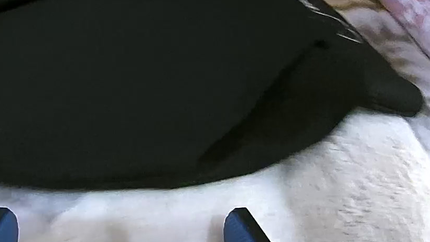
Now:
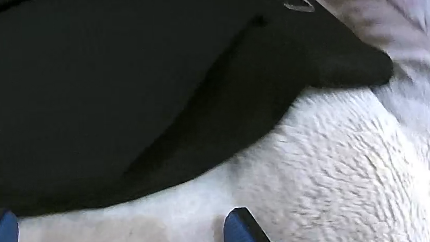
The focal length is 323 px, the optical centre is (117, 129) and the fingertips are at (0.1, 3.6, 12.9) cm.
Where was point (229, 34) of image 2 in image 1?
[296, 50]
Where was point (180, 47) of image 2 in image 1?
[249, 54]
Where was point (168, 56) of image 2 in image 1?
[237, 61]
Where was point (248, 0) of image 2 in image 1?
[309, 24]
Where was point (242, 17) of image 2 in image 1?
[305, 38]
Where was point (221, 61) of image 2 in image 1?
[285, 74]
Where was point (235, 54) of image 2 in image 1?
[297, 71]
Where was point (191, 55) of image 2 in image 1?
[260, 63]
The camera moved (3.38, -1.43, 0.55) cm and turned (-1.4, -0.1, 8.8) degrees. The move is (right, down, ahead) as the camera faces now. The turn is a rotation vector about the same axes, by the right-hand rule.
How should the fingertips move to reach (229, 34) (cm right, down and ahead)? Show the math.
In image 1: (296, 50)
Lens distortion: too large to triangulate
Depth by eye ≈ 14.0 cm
Right of the camera ≈ 5.2 cm
Down from the camera ≈ -4.4 cm
Offset = (right, down, depth) - fingertips = (5.2, -4.4, 14.0) - (0.1, 3.6, 12.9) = (5.1, -8.0, 1.1) cm
Between the fingers? no
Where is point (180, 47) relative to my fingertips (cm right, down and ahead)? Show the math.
In image 1: (249, 54)
Lens distortion: too large to triangulate
Depth by eye ≈ 15.5 cm
Right of the camera = (x - centre x) · depth / focal length = (180 - 117) · 15.5 / 323 = 3.0 cm
Down from the camera = (y - centre y) · depth / focal length = (47 - 129) · 15.5 / 323 = -3.9 cm
Offset = (right, down, depth) - fingertips = (3.0, -3.9, 15.5) - (0.1, 3.6, 12.9) = (2.9, -7.5, 2.6) cm
Between the fingers? no
